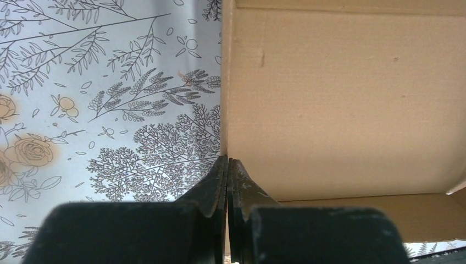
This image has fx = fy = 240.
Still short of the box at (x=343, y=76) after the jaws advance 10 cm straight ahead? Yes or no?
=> No
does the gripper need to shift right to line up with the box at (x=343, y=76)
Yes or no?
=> Yes
